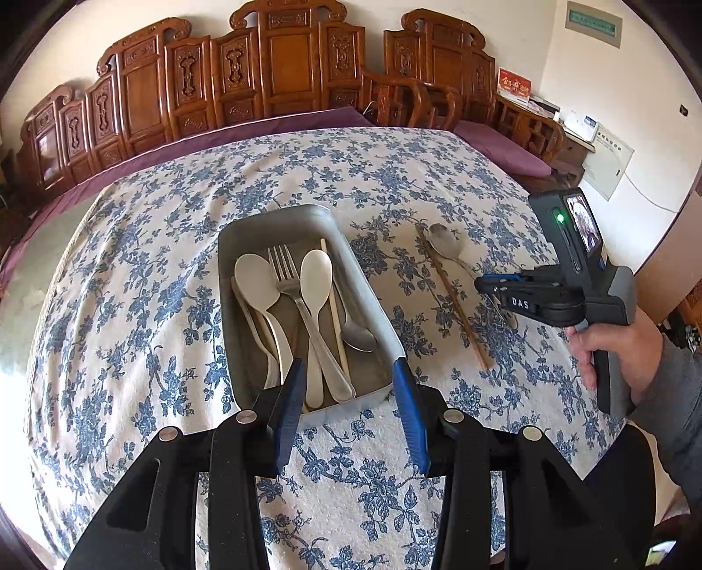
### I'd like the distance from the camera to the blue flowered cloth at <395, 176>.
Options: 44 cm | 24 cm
44 cm

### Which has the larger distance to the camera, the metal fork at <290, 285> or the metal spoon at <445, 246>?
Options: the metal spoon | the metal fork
the metal spoon

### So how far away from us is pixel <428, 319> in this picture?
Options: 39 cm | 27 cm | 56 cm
27 cm

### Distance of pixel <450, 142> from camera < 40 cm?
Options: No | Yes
No

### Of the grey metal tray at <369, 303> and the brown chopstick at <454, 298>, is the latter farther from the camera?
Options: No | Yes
Yes

